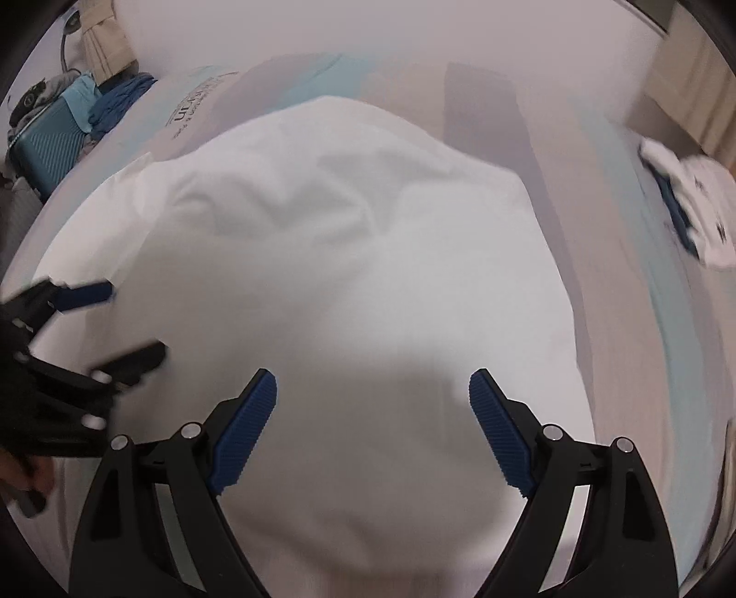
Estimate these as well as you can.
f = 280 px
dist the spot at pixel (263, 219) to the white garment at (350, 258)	9 cm
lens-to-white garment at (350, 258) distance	20 cm
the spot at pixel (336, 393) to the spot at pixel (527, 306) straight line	15 cm
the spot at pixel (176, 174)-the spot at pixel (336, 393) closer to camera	The spot at pixel (336, 393)
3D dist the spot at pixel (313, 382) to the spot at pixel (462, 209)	19 cm
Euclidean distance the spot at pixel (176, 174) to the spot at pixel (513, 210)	36 cm
